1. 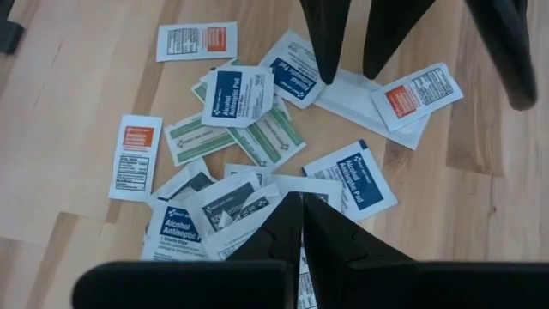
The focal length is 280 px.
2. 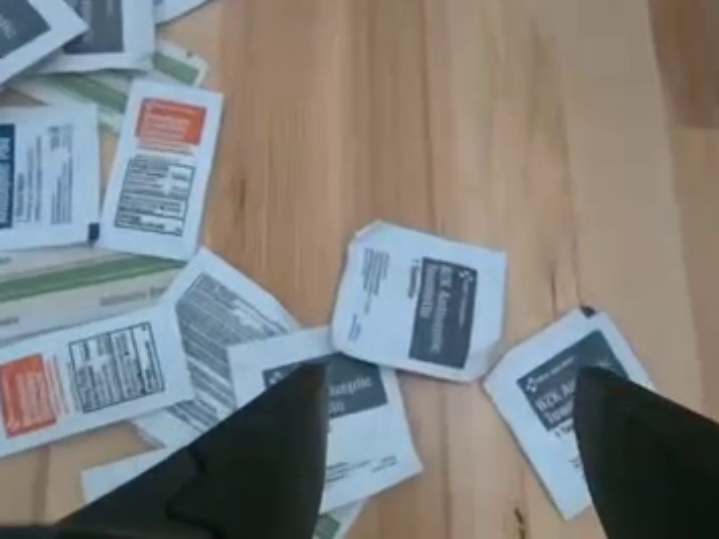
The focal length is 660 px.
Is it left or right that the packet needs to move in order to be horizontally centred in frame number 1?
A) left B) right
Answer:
B
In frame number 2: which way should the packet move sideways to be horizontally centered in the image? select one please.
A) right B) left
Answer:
A
